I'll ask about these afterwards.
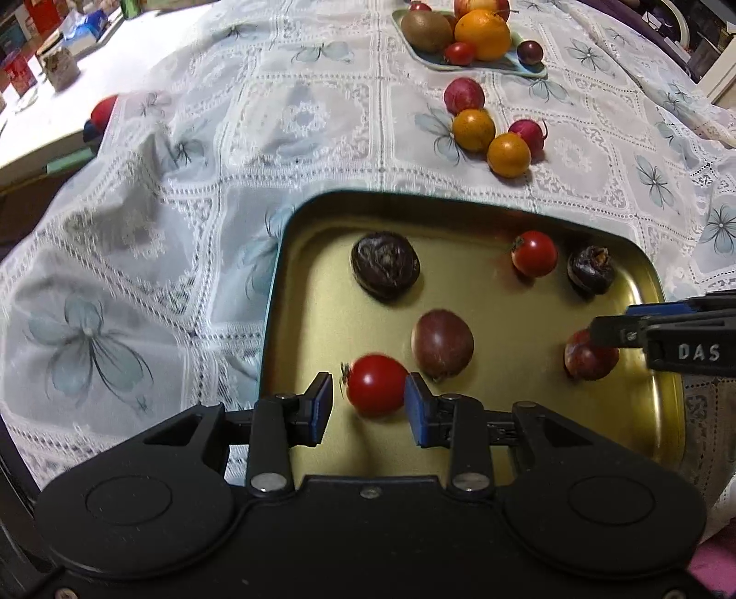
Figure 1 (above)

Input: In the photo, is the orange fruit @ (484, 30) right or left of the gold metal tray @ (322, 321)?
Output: right
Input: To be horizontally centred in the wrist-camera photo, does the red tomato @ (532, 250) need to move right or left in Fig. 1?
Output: left
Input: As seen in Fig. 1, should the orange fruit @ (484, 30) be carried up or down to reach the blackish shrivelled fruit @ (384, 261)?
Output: down
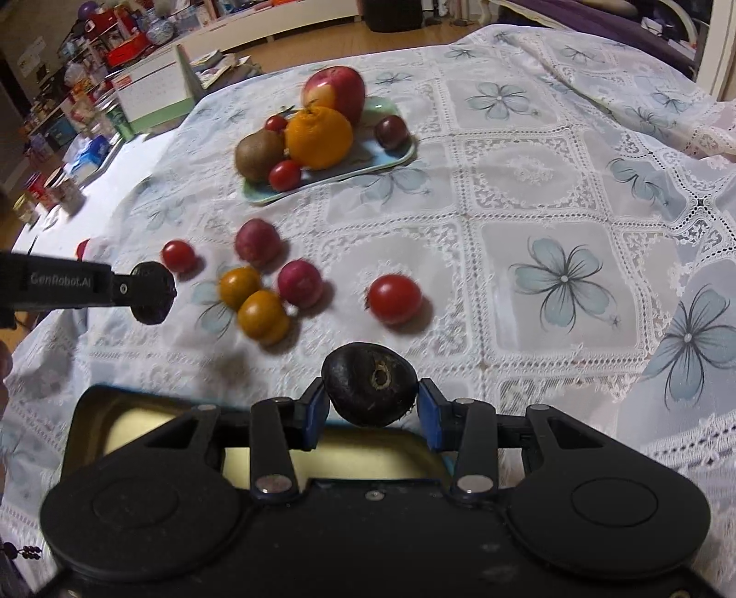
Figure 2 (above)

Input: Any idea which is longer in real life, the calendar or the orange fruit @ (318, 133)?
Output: calendar
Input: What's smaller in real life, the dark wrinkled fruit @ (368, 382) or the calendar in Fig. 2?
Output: dark wrinkled fruit
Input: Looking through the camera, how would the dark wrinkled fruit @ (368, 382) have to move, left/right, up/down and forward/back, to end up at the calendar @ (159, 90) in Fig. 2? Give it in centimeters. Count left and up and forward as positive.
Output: [+59.3, +61.6, +53.3]
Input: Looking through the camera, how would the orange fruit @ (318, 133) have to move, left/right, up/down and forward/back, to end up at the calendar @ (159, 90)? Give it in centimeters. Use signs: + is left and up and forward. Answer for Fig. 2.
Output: [+53.9, +42.0, +36.1]
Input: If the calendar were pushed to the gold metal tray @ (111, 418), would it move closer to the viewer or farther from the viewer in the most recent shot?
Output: closer
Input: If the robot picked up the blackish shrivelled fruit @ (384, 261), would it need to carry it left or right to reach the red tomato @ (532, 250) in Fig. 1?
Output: right
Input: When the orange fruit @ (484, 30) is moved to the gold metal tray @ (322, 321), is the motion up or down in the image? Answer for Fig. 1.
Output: down
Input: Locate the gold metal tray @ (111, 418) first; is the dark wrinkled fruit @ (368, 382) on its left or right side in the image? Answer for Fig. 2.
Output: right
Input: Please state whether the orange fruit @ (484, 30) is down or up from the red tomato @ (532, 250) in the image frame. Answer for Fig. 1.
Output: up
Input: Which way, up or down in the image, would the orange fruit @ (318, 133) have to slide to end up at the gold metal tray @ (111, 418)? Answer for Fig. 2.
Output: down
